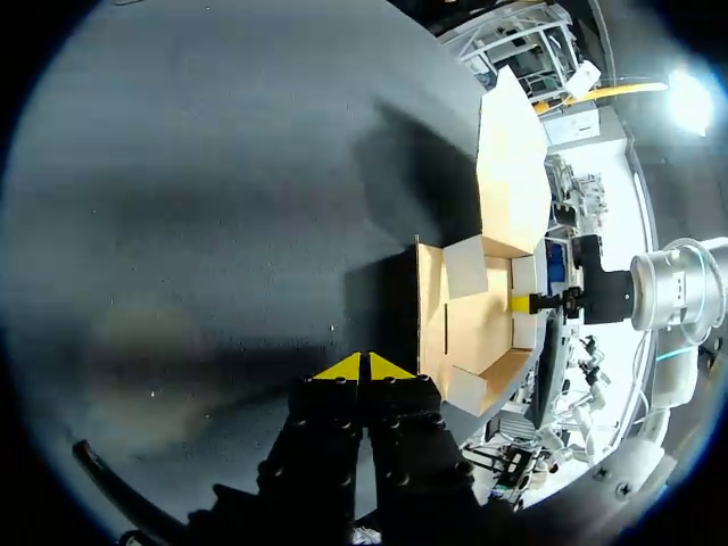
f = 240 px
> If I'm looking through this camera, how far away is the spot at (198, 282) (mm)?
85
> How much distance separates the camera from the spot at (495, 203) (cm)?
15.9
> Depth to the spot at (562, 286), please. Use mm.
3189
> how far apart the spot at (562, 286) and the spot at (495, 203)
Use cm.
454.8
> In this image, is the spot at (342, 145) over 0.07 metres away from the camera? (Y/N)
Y.
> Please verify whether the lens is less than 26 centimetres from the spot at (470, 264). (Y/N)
Y.
